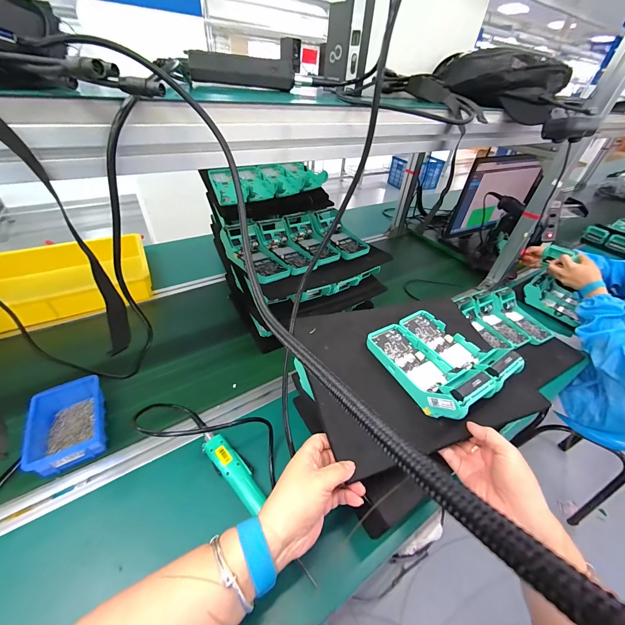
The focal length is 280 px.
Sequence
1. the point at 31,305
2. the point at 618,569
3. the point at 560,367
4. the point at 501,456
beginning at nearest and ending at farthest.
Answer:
the point at 501,456, the point at 31,305, the point at 560,367, the point at 618,569

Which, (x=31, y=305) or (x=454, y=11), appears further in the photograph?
(x=31, y=305)

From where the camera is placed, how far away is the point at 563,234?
193.5 cm

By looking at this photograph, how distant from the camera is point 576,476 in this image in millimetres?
1222

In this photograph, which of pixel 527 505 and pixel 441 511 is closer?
pixel 527 505

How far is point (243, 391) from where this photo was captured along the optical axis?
59.4 centimetres

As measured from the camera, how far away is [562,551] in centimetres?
26.6

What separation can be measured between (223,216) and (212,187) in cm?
11.6

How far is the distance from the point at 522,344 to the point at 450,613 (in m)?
0.859

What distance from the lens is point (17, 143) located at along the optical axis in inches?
7.99

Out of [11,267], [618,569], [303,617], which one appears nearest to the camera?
[303,617]

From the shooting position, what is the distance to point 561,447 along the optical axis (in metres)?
1.334

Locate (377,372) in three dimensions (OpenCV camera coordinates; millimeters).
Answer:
(98, 91, 431)

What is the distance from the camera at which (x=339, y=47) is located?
474mm

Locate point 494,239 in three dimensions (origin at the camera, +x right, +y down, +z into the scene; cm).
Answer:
(61.9, -25.1, 95.2)

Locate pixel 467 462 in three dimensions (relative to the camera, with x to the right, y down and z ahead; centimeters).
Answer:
(19.8, 19.2, 36.4)

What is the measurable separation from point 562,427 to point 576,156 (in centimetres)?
87.2

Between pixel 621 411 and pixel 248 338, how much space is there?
1.082m

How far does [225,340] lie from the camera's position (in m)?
0.692

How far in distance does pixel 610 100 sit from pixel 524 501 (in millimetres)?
833

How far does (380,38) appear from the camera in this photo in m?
0.513

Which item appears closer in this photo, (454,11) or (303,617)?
(303,617)

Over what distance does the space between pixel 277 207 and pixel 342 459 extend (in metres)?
0.735
